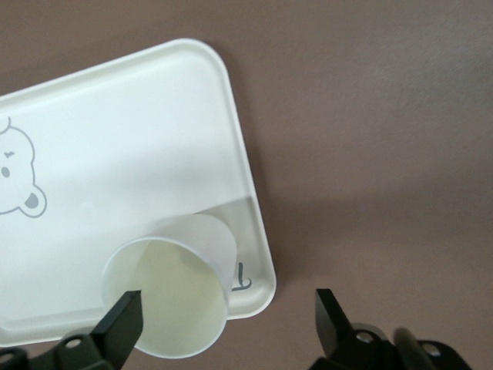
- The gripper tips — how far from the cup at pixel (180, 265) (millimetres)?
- Looks like 95 millimetres.
